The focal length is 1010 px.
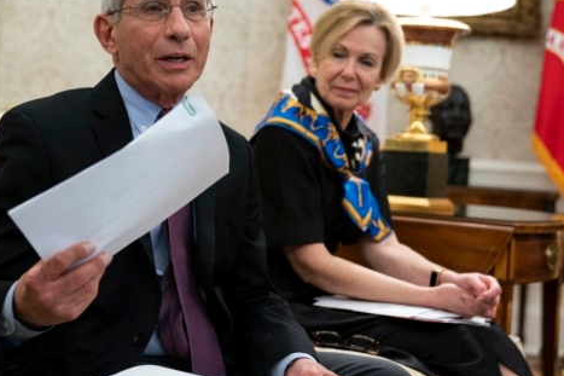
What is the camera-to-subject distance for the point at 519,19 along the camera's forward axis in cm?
508

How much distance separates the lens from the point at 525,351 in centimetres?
522

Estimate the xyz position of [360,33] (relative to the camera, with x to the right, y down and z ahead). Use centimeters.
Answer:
(22, -43, 281)

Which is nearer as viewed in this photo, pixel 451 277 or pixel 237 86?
pixel 451 277

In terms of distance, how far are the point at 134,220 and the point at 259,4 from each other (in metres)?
3.52

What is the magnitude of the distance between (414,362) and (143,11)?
1126 mm

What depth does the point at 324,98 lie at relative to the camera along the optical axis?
2.79 metres

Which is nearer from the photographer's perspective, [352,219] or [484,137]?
[352,219]

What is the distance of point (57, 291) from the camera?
1.39 meters

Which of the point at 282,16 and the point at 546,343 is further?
the point at 282,16

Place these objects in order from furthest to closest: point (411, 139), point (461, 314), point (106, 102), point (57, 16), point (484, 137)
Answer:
point (484, 137)
point (57, 16)
point (411, 139)
point (461, 314)
point (106, 102)

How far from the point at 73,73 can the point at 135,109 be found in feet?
8.46

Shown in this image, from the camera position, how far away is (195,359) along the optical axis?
5.80 ft

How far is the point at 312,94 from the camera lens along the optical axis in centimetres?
278

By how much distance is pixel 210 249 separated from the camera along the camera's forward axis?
179 centimetres

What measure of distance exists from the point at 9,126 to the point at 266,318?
23.4 inches

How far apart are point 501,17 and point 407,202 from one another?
2105mm

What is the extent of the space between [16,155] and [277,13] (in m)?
3.30

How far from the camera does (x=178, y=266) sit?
1.77 m

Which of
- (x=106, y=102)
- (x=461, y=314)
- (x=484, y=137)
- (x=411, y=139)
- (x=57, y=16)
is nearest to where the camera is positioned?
(x=106, y=102)

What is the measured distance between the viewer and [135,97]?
1815mm

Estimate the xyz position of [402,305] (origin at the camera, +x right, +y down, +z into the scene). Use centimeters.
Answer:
(31, 30, 259)

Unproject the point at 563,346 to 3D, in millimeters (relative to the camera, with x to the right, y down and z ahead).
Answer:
(1439, 809, 5188)
